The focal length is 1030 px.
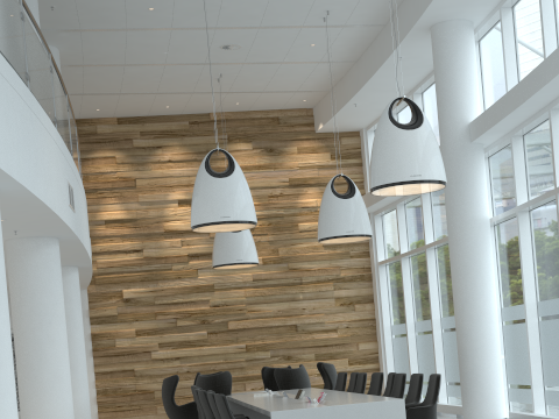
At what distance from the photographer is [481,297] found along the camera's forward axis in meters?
15.3

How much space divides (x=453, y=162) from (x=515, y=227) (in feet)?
4.44

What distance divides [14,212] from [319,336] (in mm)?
12039

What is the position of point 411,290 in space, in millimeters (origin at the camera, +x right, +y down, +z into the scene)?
(2692, 1636, 20968)

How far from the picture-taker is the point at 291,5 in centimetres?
1654

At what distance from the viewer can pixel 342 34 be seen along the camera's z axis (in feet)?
59.5

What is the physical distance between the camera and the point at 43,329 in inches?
520

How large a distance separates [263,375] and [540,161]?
336 inches

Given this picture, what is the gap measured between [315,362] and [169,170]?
17.0 ft

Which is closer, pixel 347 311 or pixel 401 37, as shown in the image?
pixel 401 37

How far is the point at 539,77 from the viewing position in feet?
41.6

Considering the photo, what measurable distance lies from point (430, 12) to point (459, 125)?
1.68m

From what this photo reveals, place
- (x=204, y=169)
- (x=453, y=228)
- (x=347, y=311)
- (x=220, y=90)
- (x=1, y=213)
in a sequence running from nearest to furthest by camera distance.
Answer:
(x=1, y=213), (x=204, y=169), (x=453, y=228), (x=220, y=90), (x=347, y=311)

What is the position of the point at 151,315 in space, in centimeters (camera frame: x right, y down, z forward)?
(-273, 228, 2225)

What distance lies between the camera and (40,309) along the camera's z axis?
43.4ft

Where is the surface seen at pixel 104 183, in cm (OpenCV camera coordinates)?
(-370, -52, 2255)

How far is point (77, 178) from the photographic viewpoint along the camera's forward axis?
14704mm

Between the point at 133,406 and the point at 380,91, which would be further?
the point at 133,406

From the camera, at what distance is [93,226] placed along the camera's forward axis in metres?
22.4

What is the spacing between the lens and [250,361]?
73.2 feet

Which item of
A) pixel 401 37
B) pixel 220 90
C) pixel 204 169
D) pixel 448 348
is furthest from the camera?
pixel 220 90

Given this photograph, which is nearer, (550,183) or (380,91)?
(550,183)

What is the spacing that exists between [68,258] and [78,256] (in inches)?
11.2
